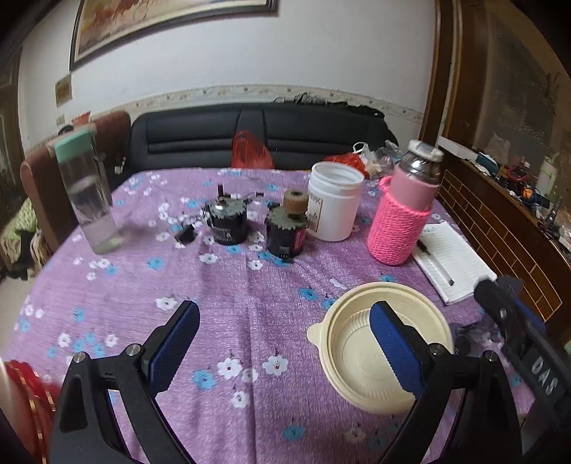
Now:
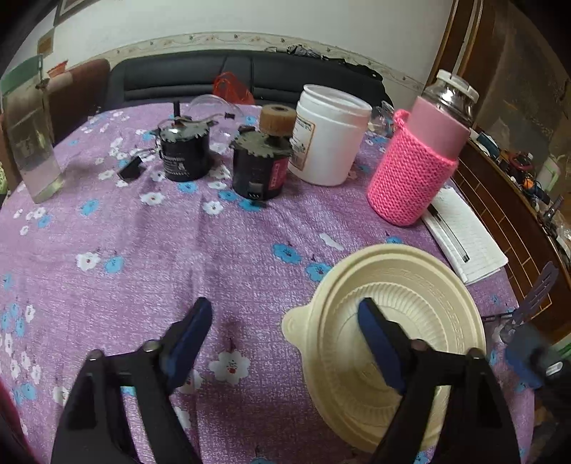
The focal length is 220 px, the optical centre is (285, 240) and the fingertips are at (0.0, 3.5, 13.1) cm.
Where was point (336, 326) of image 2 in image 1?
[343, 337]
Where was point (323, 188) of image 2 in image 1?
[333, 244]
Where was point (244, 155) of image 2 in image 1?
[274, 228]
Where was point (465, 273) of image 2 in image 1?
[447, 295]
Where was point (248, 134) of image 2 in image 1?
[275, 210]
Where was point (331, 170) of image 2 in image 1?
[338, 230]
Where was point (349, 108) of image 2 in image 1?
[346, 185]
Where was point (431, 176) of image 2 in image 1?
[409, 226]
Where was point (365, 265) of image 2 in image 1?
[357, 297]
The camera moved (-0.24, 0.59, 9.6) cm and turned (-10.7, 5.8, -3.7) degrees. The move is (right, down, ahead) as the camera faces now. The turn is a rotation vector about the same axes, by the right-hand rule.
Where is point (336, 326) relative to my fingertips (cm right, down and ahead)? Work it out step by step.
Match in image 1: (343, 337)
Lens distortion: too large to triangulate
Depth by eye ~ 14.8 cm
Right of the camera ~ 3.7 cm
Down from the camera ~ 6.2 cm
Offset = (right, down, depth) - fingertips = (3.7, 6.2, 14.8) - (0.0, 3.5, 13.1) = (3.7, 2.7, 1.7) cm
Would closing now pinch that exact spot? no
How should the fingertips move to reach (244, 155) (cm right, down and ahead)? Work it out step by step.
Match in image 1: (274, 228)
Lens distortion: too large to triangulate
Depth by eye ~ 19.1 cm
Right of the camera ~ -3.8 cm
Down from the camera ~ -7.9 cm
Offset = (right, down, depth) - fingertips = (-3.8, -7.9, 19.1) - (0.0, 3.5, 13.1) = (-3.8, -11.4, 6.0) cm
Would closing now pinch that exact spot? no
